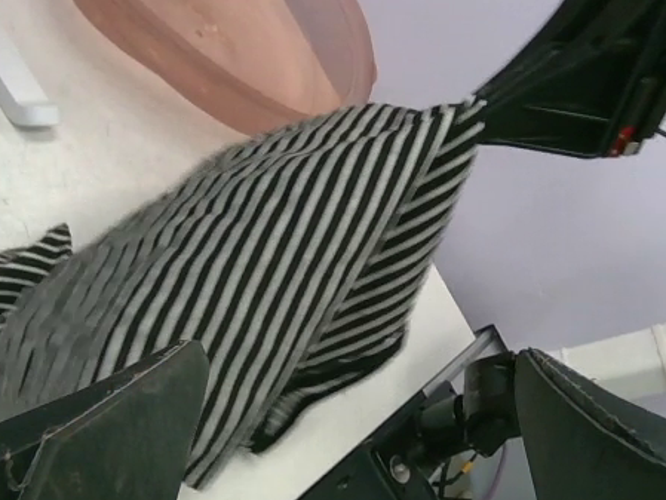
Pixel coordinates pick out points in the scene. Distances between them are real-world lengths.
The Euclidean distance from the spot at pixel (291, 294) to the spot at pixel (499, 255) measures 0.660 meters.
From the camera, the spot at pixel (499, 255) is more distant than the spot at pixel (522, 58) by 0.582 meters.
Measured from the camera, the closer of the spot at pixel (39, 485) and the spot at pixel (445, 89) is the spot at pixel (39, 485).
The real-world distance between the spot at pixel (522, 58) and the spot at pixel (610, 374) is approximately 0.375 meters.
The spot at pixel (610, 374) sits 0.551 meters from the camera.
